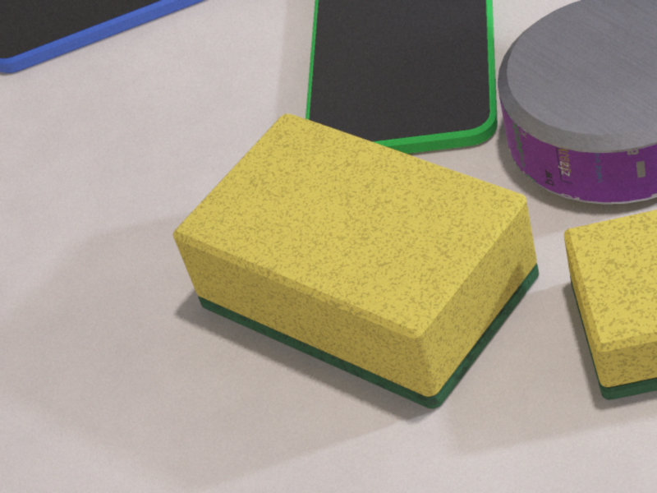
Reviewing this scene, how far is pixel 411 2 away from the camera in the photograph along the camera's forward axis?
2.202 feet

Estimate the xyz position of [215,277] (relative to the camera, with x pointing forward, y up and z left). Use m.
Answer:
(0.562, -0.011, 0.040)

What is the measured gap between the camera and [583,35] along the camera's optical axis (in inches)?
23.36

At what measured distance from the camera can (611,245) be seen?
0.530m

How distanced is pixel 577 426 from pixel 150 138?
23.4cm

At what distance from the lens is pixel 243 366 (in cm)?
56.5

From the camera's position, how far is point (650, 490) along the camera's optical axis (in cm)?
49.6

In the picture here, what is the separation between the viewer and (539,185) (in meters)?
0.588

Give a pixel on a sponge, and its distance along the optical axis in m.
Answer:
(361, 256), 0.533 m

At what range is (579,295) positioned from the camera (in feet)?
1.724

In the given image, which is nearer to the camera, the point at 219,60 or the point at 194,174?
the point at 194,174

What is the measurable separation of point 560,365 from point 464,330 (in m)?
0.035

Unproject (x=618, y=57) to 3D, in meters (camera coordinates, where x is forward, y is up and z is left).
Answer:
(0.581, 0.069, -0.106)

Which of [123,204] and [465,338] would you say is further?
[123,204]

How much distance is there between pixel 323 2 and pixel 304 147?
0.129m

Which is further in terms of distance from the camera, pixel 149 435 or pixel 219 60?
pixel 219 60

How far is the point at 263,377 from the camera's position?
0.560m

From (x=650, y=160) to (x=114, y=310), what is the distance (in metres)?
0.204
